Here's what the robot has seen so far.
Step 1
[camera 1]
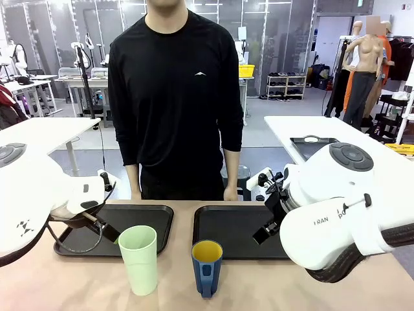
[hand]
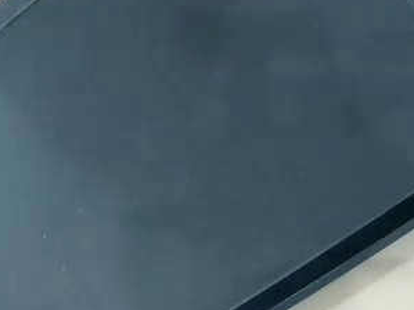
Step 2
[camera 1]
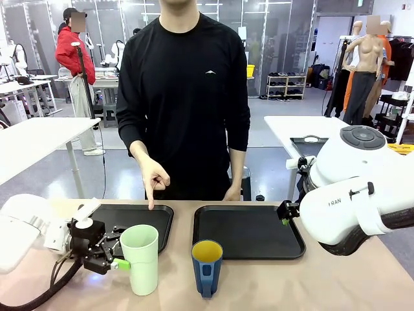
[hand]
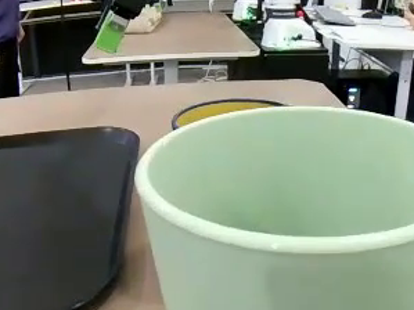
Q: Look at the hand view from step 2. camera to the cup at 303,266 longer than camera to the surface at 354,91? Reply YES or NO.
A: NO
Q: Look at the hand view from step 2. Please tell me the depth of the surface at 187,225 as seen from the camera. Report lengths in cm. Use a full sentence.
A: From where the picture was taken, the surface at 187,225 is about 8.9 cm away.
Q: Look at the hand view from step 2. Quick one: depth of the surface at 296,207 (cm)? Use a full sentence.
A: The surface at 296,207 lies at roughly 14.3 cm from the camera.
